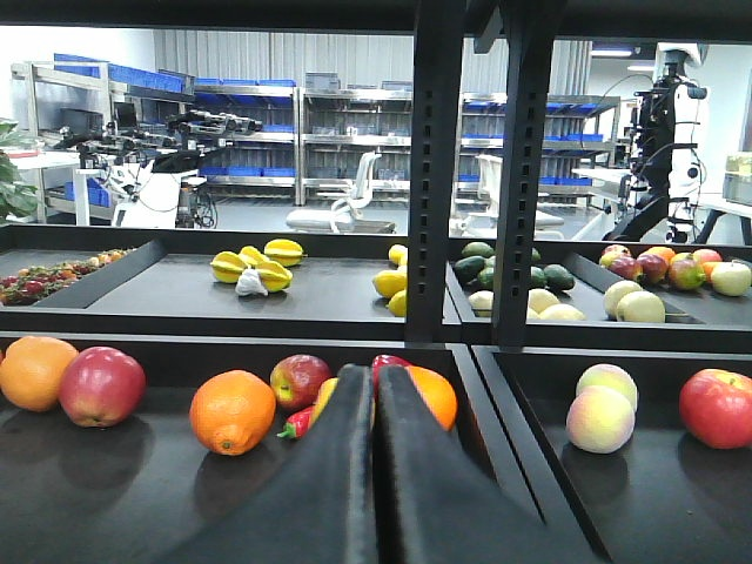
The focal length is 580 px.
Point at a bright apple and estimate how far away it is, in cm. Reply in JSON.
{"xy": [717, 396], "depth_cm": 68.6}
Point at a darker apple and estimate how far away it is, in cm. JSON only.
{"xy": [299, 375], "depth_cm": 73.4}
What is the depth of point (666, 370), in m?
0.81
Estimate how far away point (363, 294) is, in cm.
127.4
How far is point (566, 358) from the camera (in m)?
0.81
